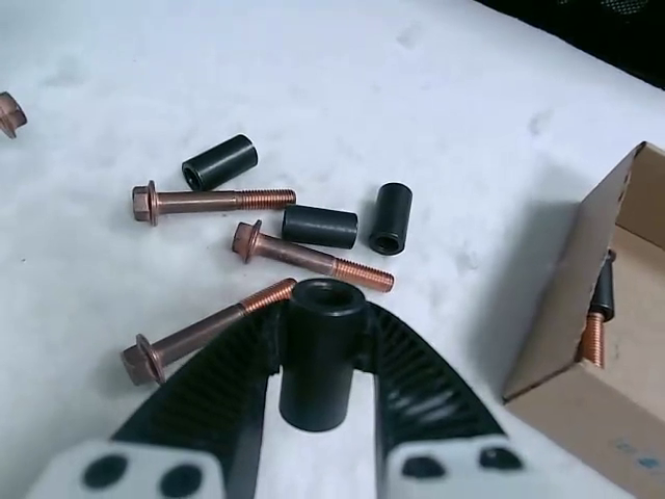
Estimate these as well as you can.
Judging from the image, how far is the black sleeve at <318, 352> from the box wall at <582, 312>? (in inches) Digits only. 4.3
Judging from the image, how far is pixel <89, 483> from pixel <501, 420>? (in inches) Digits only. 6.4
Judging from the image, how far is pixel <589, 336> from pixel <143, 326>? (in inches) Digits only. 7.5
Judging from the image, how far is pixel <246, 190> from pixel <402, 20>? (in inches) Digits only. 8.4
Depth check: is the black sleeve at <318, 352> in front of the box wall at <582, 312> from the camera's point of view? yes
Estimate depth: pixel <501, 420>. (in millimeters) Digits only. 192
